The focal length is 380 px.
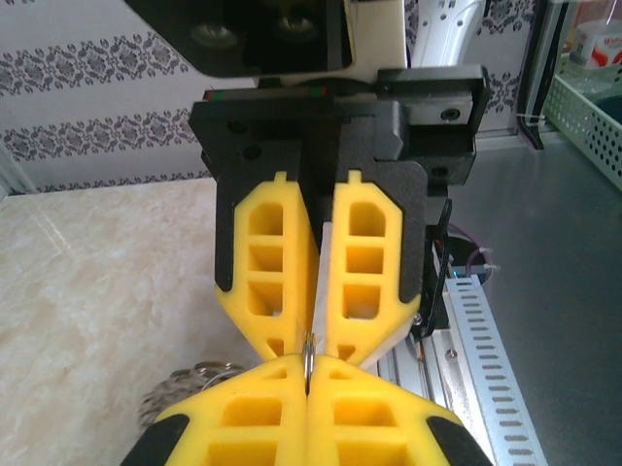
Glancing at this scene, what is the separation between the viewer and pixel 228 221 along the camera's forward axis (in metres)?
0.117

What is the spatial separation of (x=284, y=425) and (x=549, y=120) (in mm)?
770

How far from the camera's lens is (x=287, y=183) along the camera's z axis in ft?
0.382

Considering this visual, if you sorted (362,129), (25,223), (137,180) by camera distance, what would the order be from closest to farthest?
(362,129), (25,223), (137,180)

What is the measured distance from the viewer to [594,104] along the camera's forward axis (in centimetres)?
57.7

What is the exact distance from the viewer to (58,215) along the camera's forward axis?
2.255 feet

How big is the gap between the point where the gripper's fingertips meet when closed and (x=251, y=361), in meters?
0.346

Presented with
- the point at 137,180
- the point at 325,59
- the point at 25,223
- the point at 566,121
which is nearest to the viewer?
the point at 325,59

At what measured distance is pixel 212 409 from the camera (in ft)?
0.219

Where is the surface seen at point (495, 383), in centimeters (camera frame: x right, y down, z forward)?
(18.3, 14.2, 36.4)

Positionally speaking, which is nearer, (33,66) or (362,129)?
(362,129)

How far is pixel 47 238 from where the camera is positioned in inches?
25.24

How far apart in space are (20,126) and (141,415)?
660mm

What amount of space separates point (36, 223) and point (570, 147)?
926mm

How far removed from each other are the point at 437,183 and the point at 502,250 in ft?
1.286

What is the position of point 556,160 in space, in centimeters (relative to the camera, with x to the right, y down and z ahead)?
(39.9, -12.0, 60.0)

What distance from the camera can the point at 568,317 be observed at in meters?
0.402

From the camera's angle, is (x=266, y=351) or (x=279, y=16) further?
(x=266, y=351)

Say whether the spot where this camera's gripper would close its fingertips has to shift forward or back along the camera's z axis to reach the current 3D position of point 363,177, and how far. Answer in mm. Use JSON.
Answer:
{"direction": "forward", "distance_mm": 18}

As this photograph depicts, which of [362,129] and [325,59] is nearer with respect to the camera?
[325,59]

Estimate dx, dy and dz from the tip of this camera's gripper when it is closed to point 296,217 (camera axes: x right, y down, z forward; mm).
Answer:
(-3, -40, 20)

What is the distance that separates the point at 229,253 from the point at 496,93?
0.680m

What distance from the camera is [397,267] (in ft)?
0.349

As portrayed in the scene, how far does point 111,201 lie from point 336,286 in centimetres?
69.5

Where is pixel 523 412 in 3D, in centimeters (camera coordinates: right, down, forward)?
(19.8, 15.9, 34.2)

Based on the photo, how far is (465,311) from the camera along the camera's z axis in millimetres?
427

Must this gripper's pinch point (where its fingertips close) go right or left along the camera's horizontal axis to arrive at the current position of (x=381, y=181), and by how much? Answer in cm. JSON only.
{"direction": "right", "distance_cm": 2.1}
